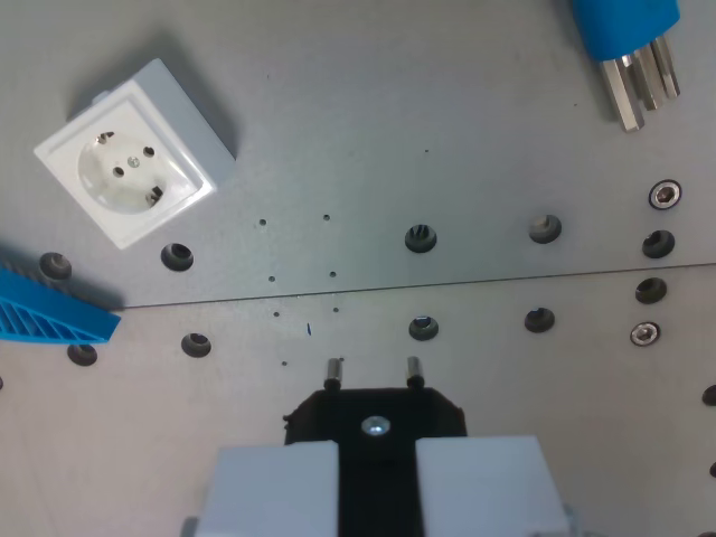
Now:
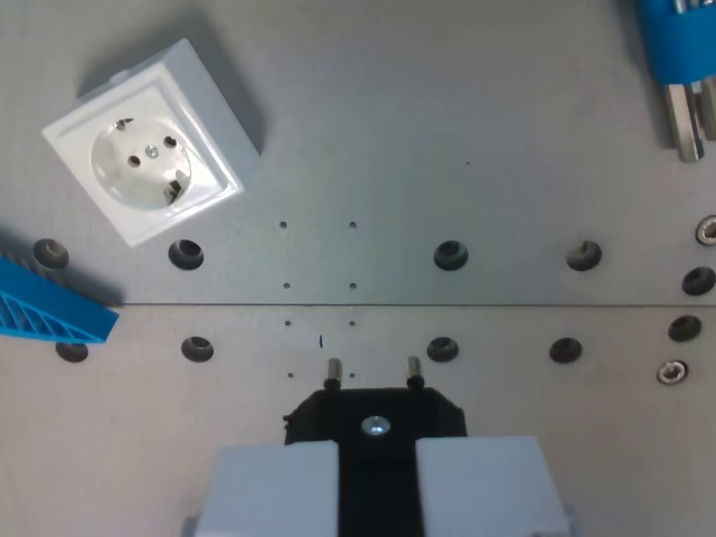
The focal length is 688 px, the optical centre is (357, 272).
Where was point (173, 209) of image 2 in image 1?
[155, 212]
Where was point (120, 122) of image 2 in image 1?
[101, 136]
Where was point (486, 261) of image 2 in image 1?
[454, 241]
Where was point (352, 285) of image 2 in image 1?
[332, 274]
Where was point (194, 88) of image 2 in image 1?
[165, 102]
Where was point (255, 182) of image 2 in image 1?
[233, 184]
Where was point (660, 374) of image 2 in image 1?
[633, 336]
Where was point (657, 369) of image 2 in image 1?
[630, 332]
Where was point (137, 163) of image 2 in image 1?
[121, 174]
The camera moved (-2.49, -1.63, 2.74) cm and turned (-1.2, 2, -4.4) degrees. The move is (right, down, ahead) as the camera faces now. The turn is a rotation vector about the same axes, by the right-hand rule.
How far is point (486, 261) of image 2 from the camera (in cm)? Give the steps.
Match in image 1: (454, 241)
Lens distortion: small
With the camera's turn undone = (454, 241) rotated by (1.2, -2, 4.4) degrees = (432, 233)
Disparity in x = 432 − 486 = -54 px
Pixels from centre = 432 − 357 = 75 px
Depth = (focal length × move right − pixels from centre × move ahead) ÷ disparity = (688 × (-2.49) − 75 × 2.74) ÷ (-54) = (-1713.12 − 205.5) ÷ (-54) = -1918.62 ÷ (-54) = 35.5 cm
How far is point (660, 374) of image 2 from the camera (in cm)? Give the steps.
Match in image 1: (633, 336)
Lens distortion: small
With the camera's turn undone = (633, 336) rotated by (1.2, -2, 4.4) degrees = (600, 341)
Disparity in x = 600 − 660 = -60 px
Pixels from centre = 600 − 357 = 243 px
Depth = (focal length × move right − pixels from centre × move ahead) ÷ disparity = (688 × (-2.49) − 243 × 2.74) ÷ (-60) = (-1713.12 − 665.82) ÷ (-60) = -2378.94 ÷ (-60) = 39.6 cm
